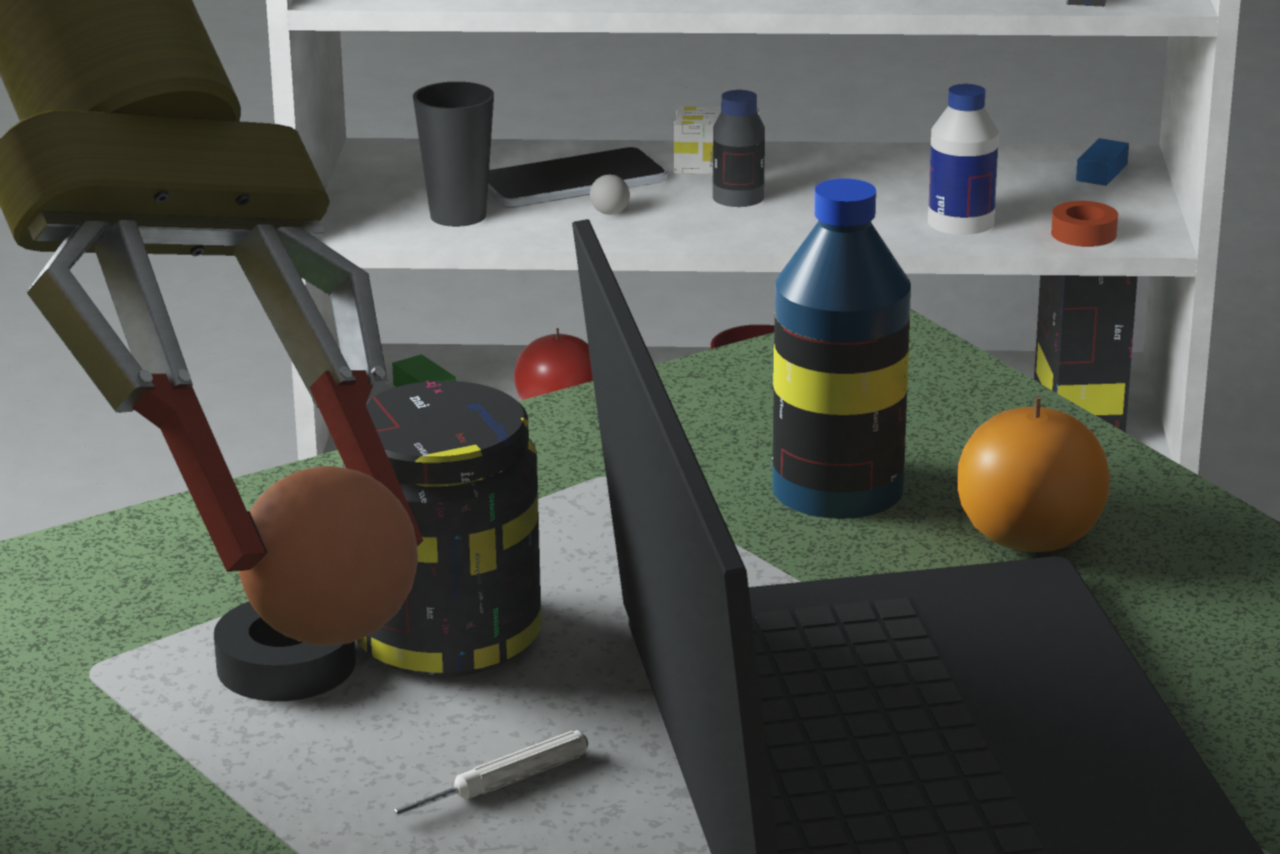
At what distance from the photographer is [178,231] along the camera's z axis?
937 millimetres

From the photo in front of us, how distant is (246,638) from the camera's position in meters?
1.29

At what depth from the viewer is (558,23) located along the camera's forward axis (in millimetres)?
2222

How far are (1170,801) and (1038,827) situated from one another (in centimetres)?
6.0

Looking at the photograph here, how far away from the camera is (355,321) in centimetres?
96.5

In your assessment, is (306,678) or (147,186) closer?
(147,186)

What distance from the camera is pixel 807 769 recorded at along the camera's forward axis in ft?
3.94

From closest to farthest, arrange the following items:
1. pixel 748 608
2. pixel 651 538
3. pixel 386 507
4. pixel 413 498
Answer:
pixel 386 507 < pixel 748 608 < pixel 651 538 < pixel 413 498

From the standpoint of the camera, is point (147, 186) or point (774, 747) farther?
point (774, 747)

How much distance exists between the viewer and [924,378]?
1.57 meters

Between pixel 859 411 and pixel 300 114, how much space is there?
1.00 meters

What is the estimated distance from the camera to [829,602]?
1.32 meters

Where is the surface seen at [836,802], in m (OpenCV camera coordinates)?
(0.081, 0.156, 1.177)

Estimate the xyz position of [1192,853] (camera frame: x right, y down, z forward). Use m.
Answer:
(0.222, 0.172, 1.143)

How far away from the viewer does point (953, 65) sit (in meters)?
4.58

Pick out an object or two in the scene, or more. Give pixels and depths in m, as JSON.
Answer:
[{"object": "laptop", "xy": [878, 674], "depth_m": 1.266}, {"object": "ball", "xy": [331, 556], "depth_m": 0.871}]

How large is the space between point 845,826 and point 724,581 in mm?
234

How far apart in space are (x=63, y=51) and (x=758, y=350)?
72.5 cm
